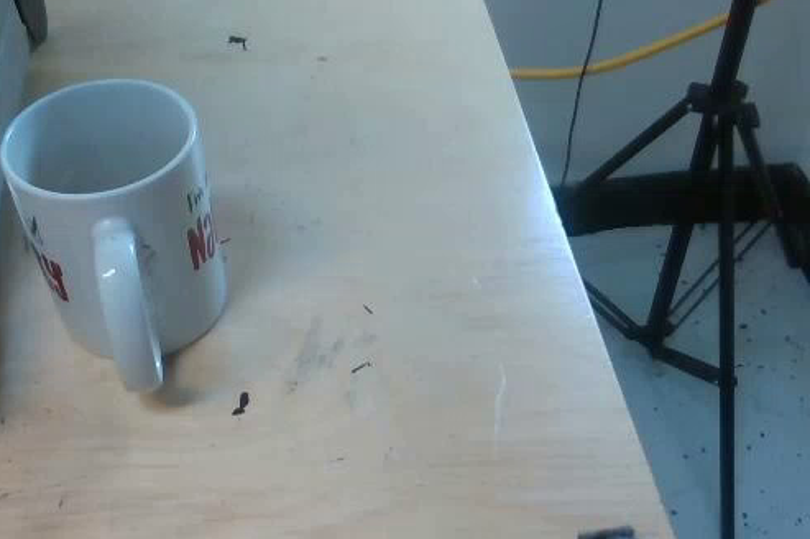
Q1. To move the mug toward the middle of the image, do I slide it right or left?
A1. Right

Q2. If you pull the mug toward the centre of the photo, on which side of it are you, right or left?
A2. Right

